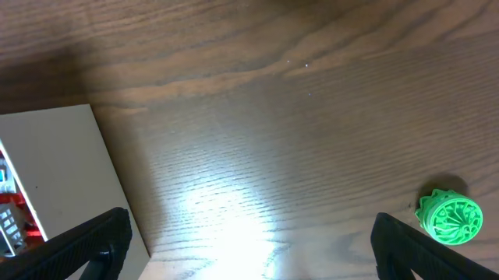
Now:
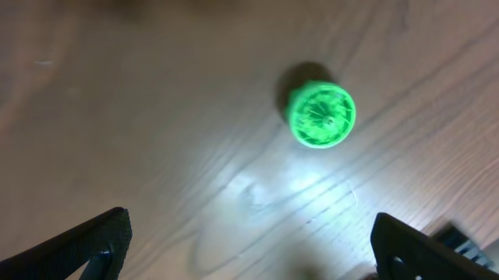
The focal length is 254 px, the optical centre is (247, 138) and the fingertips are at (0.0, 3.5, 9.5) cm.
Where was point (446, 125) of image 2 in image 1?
out of view
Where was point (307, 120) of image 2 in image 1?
[443, 222]
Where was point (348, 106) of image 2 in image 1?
[475, 223]
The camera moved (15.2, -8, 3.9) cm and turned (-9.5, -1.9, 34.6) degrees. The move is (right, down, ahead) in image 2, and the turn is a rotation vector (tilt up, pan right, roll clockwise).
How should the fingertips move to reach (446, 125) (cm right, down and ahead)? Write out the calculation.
Match in image 1: out of view, so can't triangulate
Depth: about 22.8 cm
Right of the camera: about 18.1 cm
Down from the camera: about -1.2 cm
From the fingertips = (right, down, depth) - fingertips = (18.1, -1.2, 22.8) - (0.0, 3.5, 9.5) = (18.1, -4.7, 13.3) cm
Between the fingers? no
